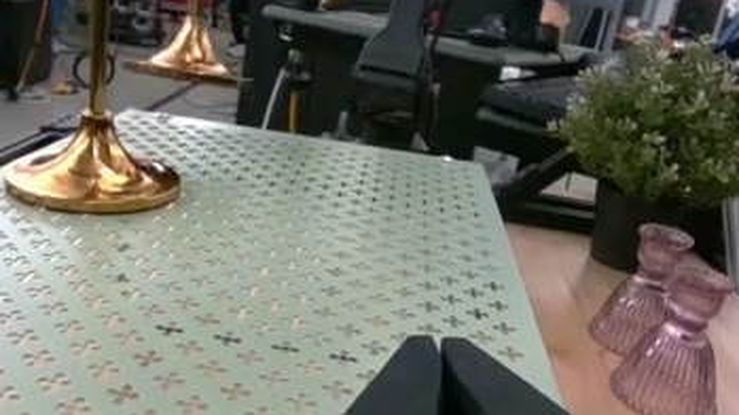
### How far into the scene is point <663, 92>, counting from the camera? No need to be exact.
approx. 52 cm

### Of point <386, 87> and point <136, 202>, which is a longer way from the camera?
point <386, 87>

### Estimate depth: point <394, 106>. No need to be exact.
approx. 70 cm

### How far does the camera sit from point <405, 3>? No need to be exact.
approx. 69 cm

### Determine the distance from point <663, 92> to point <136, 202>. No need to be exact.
approx. 40 cm

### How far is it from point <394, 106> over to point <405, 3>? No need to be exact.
approx. 10 cm

